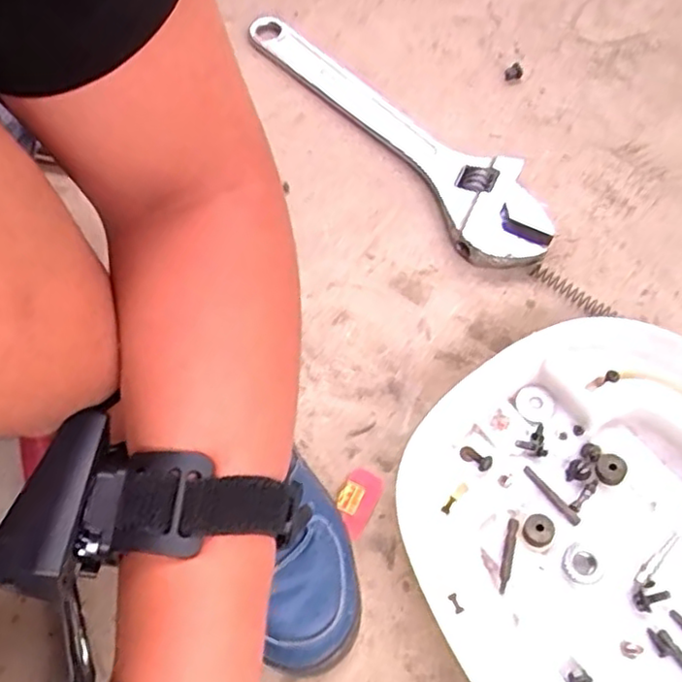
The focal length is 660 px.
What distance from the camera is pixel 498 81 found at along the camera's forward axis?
2.077ft

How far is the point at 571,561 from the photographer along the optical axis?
44.1 centimetres

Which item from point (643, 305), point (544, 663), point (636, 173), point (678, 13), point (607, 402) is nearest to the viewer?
point (544, 663)

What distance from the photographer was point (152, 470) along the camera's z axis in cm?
23.1

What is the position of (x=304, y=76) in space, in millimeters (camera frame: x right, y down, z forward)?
(-35, -246, 620)

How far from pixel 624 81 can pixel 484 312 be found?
29.9 cm

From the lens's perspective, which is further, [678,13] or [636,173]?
[678,13]

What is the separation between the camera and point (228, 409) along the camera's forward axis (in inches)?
9.66

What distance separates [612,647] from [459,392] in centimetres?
18.6

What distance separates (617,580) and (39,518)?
364mm

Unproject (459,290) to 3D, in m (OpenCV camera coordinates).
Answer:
(0.096, -0.041, 0.544)

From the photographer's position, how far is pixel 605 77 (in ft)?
2.135

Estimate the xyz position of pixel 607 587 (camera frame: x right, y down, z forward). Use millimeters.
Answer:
(174, 161, 436)

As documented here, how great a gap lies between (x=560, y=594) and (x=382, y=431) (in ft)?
0.524

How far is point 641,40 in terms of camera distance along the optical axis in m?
0.674

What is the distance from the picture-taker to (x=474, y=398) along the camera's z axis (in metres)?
0.472

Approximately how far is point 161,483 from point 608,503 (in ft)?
1.122

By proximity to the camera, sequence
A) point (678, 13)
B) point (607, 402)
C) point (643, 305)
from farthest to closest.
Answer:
point (678, 13), point (643, 305), point (607, 402)

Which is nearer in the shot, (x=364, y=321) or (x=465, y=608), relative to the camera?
(x=465, y=608)

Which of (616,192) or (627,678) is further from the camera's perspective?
(616,192)

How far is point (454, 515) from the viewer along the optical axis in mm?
442

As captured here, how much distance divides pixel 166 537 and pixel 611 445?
1.163 ft

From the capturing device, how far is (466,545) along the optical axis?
44.0 centimetres
